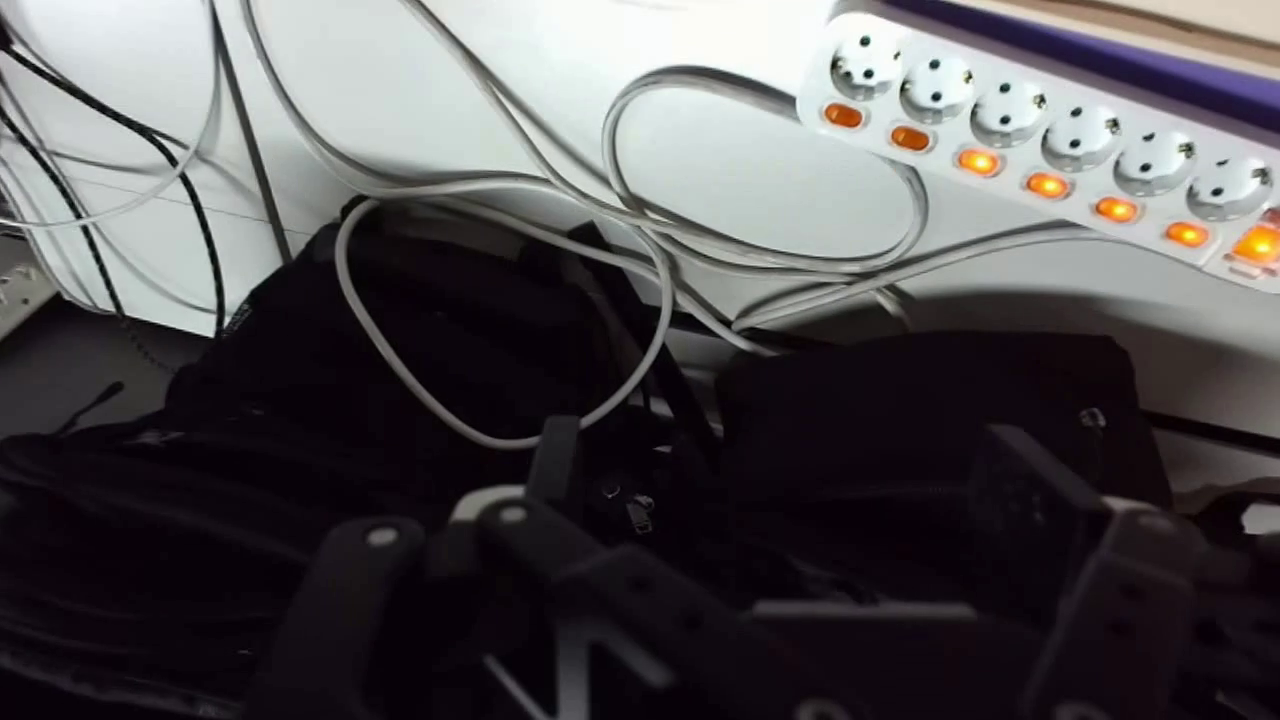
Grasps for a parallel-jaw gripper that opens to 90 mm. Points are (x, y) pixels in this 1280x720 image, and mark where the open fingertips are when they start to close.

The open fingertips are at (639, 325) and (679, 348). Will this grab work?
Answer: Yes

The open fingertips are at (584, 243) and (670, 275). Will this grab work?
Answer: No

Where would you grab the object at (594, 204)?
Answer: [[615, 274], [700, 311]]

